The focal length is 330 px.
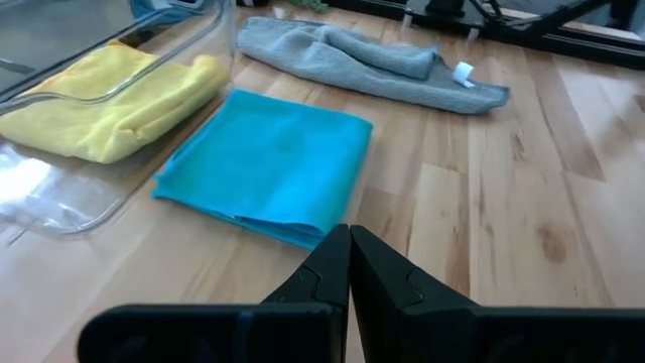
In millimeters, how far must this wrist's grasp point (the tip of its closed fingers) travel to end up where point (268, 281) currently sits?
117

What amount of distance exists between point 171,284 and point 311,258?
0.521 ft

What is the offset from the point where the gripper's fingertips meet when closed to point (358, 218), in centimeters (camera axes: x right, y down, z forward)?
(1.6, 0.7, 14.1)

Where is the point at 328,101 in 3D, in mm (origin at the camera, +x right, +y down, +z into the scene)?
(4, -91, 359)

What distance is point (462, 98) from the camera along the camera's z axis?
1.194 ft

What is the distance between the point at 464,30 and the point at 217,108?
416 millimetres

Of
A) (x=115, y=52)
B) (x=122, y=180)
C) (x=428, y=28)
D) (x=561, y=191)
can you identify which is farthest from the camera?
(x=428, y=28)

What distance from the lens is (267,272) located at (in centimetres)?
21.2

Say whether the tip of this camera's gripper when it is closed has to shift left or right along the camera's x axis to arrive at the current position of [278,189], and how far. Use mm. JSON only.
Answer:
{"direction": "left", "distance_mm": 44}

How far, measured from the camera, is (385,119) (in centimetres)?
34.6

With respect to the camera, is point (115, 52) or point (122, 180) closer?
point (122, 180)

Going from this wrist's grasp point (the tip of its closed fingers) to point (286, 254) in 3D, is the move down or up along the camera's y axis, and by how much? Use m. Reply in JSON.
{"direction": "down", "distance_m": 0.029}

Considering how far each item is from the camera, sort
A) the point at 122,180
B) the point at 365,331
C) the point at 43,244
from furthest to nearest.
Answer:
1. the point at 122,180
2. the point at 43,244
3. the point at 365,331

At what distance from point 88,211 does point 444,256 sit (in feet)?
0.841

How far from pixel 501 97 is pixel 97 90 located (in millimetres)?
413

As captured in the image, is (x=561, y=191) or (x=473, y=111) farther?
(x=473, y=111)

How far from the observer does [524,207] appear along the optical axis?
0.906ft

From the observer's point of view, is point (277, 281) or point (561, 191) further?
point (561, 191)

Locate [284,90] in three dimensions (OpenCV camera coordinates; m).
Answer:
(-0.045, -0.105, 0.367)

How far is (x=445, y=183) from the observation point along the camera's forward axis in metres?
0.287

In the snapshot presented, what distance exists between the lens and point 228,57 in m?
0.401

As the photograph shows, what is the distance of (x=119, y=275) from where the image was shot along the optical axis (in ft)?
0.657

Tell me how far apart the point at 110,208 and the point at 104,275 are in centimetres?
5.6

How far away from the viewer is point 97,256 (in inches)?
8.14

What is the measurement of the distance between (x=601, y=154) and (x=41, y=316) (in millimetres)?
486

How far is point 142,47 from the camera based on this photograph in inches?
15.64

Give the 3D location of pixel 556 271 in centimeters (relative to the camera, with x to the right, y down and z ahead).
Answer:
(16.8, 6.3, 23.4)
